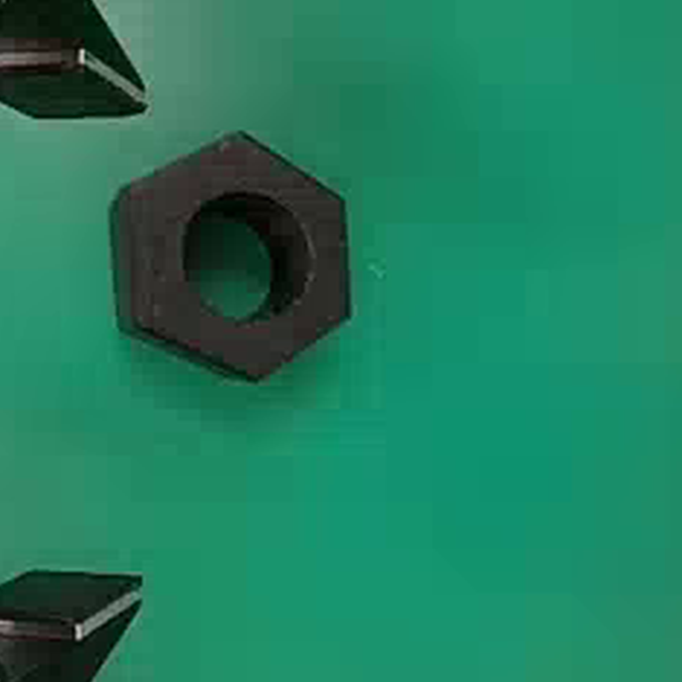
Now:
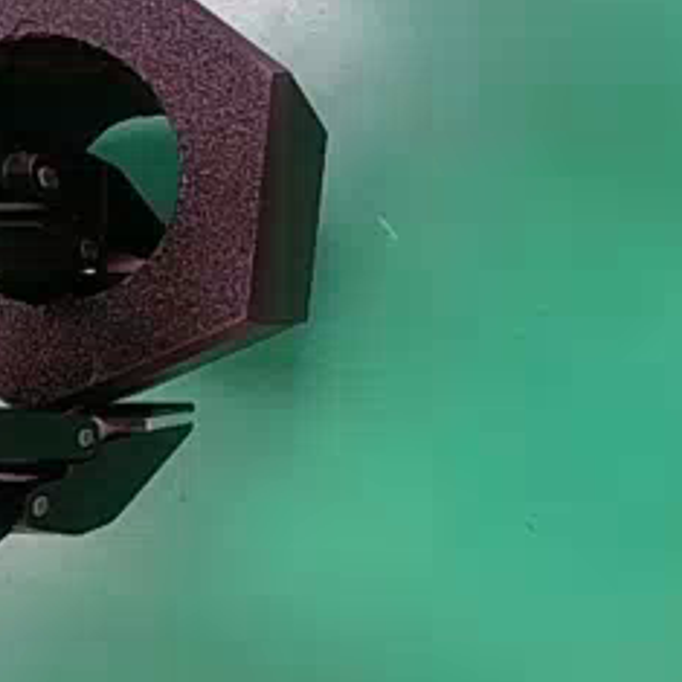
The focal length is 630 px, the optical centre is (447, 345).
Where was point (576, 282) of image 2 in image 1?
[489, 288]
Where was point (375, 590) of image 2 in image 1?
[404, 505]
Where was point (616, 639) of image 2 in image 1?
[546, 511]
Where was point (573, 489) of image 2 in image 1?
[507, 418]
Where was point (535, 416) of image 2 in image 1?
[479, 376]
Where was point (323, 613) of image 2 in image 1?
[375, 526]
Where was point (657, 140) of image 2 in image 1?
[522, 192]
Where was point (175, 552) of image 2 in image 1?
[281, 503]
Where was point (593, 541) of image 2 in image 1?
[523, 450]
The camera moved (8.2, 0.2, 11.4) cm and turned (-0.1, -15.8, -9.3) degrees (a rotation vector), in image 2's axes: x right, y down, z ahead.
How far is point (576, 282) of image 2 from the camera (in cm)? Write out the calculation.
In image 1: (489, 288)
Lens distortion: small
With the camera's turn undone = (489, 288) rotated by (0.1, 15.8, 9.3) degrees = (680, 306)
Shift in x = 680 - 576 = 104 px
Pixels from centre = 680 - 447 = 233 px
Depth = (focal length * move right - pixels from centre * move ahead) / shift = (630 * 8.2 - 233 * 11.4) / 104 = (5166 - 2656.2) / 104 = 2509.8 / 104 = 24.1 cm
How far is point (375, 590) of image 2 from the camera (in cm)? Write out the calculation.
In image 1: (404, 505)
Lens distortion: small
With the camera's turn undone = (404, 505) rotated by (0.1, 15.8, 9.3) degrees = (553, 511)
Shift in x = 553 - 375 = 178 px
Pixels from centre = 553 - 447 = 106 px
Depth = (focal length * move right - pixels from centre * move ahead) / shift = (630 * 8.2 - 106 * 11.4) / 178 = (5166 - 1208.4) / 178 = 3957.6 / 178 = 22.2 cm
